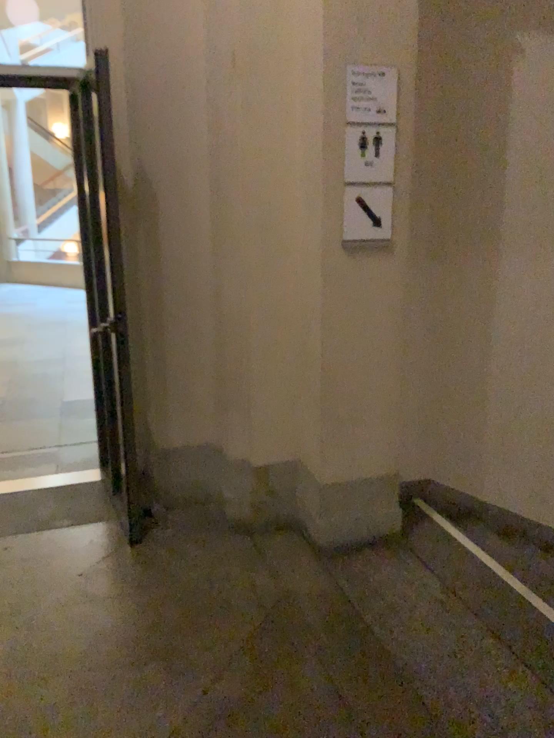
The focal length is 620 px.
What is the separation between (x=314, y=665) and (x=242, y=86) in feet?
7.31

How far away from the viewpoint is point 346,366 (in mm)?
2621

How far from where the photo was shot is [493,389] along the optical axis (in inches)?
132

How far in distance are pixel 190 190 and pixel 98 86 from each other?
0.62 meters

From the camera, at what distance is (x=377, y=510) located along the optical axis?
2850mm

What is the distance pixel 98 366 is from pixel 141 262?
20.7 inches

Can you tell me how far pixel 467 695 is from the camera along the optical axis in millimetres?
1978

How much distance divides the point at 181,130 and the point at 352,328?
3.93ft

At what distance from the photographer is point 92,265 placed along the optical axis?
256cm

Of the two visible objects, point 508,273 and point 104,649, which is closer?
point 104,649

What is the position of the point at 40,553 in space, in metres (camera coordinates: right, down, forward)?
(-1.08, 0.85, 2.80)

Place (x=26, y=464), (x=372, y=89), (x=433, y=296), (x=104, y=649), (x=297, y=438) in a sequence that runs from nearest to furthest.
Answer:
1. (x=104, y=649)
2. (x=372, y=89)
3. (x=297, y=438)
4. (x=433, y=296)
5. (x=26, y=464)

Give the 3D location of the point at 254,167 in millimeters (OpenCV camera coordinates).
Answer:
(-103, -845, 2617)

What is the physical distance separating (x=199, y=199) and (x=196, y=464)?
4.36 feet

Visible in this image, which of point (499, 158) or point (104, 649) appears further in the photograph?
point (499, 158)

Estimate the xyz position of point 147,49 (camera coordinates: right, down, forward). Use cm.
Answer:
(-57, -138, 268)

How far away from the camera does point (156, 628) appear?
7.55 ft

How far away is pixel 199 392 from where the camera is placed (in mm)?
3141

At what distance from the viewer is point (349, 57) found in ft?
7.60

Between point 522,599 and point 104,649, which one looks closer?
point 104,649

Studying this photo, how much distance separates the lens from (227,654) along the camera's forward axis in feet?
7.10

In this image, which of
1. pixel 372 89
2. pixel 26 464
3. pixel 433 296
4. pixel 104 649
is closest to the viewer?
pixel 104 649

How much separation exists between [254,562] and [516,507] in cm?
171
